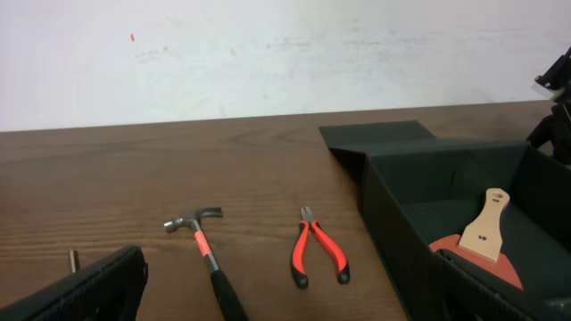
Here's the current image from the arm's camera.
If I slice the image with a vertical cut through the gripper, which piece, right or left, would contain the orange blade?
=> Right
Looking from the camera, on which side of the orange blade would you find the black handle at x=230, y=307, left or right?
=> Left
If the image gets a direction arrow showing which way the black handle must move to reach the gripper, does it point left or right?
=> Right
